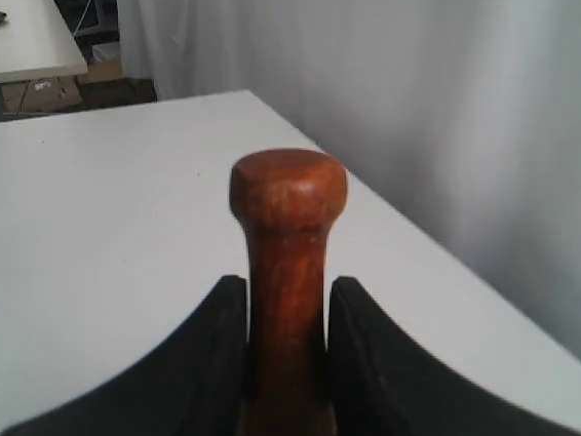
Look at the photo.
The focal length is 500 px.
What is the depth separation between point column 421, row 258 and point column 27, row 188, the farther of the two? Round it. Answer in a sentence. The extra depth of point column 27, row 188 over point column 421, row 258 is 4 inches.
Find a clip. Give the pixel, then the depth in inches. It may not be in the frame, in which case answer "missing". missing
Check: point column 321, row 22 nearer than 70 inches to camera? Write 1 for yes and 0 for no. 1
